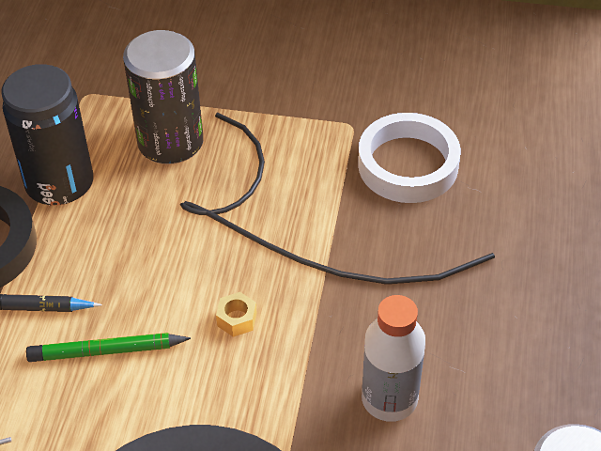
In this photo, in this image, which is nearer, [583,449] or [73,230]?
[583,449]

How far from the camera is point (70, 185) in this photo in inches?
43.59

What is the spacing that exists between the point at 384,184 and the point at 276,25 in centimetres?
27.4

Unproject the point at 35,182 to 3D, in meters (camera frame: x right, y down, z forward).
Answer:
(-0.248, -0.040, 1.100)

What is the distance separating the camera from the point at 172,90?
1084 millimetres

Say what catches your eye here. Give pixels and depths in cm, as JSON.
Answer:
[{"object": "bottle", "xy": [392, 360], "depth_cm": 90.9}, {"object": "marker", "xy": [43, 303], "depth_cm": 103.8}]

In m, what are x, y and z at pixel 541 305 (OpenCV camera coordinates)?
(0.215, 0.072, 1.050)

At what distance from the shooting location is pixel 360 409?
0.984 metres

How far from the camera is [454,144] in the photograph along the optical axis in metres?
1.146

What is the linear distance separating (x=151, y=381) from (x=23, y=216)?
0.210 metres

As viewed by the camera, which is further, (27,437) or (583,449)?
(27,437)

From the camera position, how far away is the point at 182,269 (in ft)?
3.535

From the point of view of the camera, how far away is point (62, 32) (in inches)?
50.89

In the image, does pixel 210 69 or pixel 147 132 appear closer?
pixel 147 132

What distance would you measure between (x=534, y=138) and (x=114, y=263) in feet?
1.431

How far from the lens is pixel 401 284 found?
106.7 centimetres

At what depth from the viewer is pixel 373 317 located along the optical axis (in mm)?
1044

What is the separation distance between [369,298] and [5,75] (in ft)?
1.565
